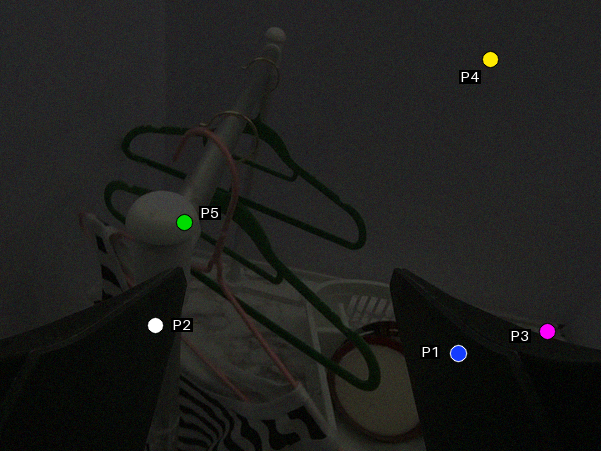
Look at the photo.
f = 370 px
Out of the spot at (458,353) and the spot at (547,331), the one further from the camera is the spot at (547,331).
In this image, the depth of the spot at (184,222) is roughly 6 inches.
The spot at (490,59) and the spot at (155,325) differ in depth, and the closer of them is the spot at (155,325).
